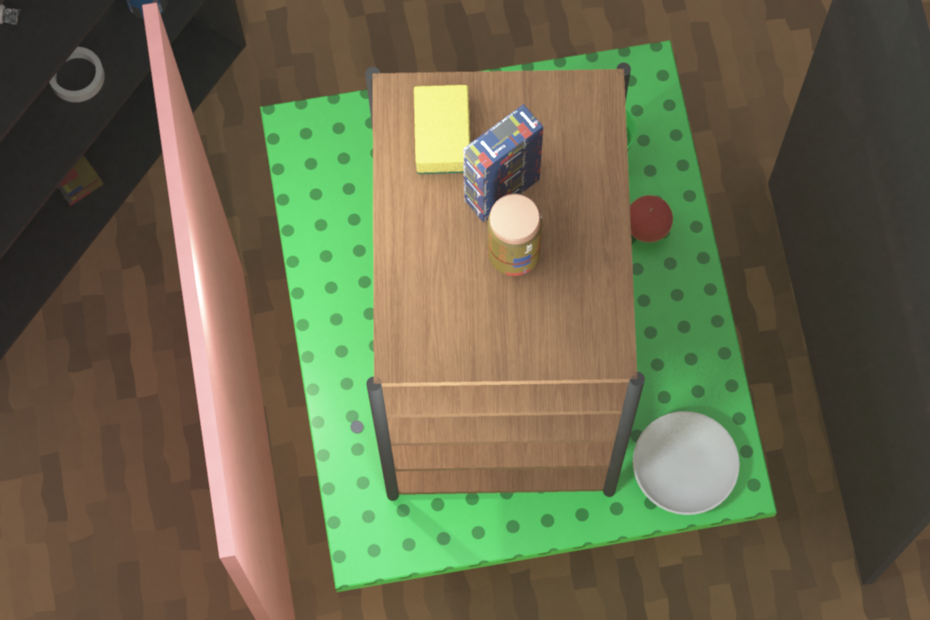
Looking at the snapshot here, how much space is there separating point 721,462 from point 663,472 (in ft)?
0.285

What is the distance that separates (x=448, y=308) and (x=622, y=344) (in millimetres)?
216

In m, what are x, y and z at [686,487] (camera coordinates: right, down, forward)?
(0.326, 0.261, 3.109)

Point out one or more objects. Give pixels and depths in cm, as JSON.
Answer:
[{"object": "sponge", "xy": [441, 128], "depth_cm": 261.4}, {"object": "jar", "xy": [514, 234], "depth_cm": 247.9}]

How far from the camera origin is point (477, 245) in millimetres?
2608

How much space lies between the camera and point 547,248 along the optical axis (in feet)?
8.552

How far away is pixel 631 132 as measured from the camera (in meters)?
3.194

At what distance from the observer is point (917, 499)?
3.318 m

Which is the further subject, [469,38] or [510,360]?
[469,38]

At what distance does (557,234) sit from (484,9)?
65.24 inches

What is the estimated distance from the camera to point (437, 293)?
2.589m

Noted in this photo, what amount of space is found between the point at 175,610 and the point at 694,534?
3.124 feet

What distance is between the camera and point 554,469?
10.199 ft

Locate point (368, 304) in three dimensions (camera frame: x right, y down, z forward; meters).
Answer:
(-0.147, -0.008, 3.205)

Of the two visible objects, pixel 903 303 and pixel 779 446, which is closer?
pixel 903 303

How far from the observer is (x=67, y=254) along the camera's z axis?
4021mm

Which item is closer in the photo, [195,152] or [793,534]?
[195,152]

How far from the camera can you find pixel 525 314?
258.0cm
